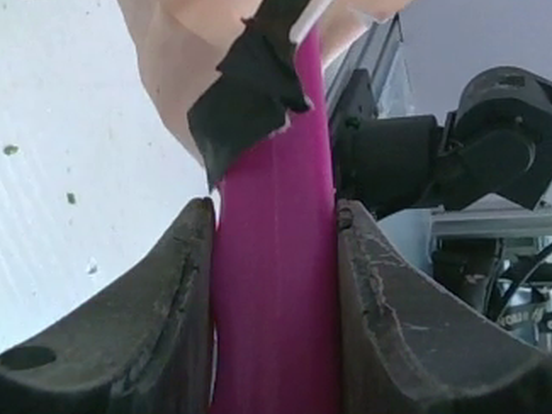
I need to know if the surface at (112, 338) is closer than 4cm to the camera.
No
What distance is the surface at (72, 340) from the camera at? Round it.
8cm, roughly.
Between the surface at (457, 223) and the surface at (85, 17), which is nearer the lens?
The surface at (85, 17) is nearer the lens.
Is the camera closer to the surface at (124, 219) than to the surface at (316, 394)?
No
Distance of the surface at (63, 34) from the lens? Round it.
23cm or so.
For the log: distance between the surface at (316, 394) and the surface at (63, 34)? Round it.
I get 16cm.
